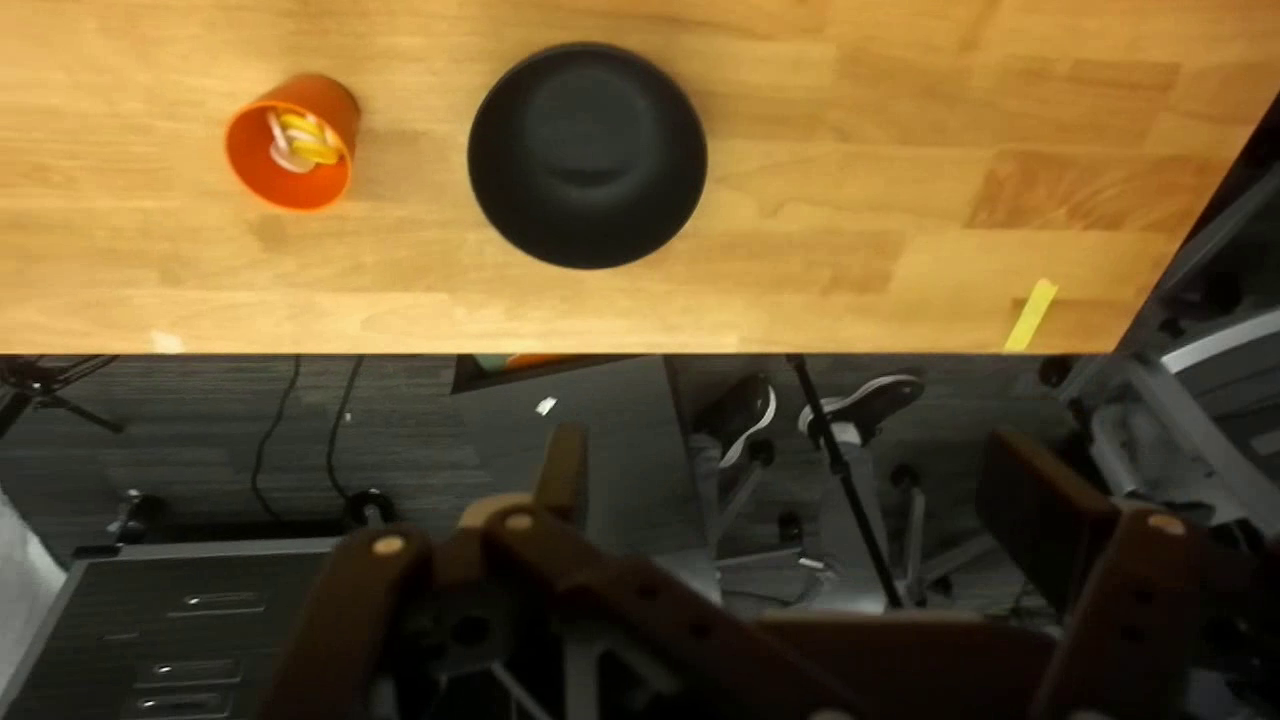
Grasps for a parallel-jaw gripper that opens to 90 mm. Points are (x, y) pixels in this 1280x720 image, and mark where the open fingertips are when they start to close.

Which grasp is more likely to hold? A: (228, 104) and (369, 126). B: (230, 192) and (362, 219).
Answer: A

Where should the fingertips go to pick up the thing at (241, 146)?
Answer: [[249, 80], [369, 159]]

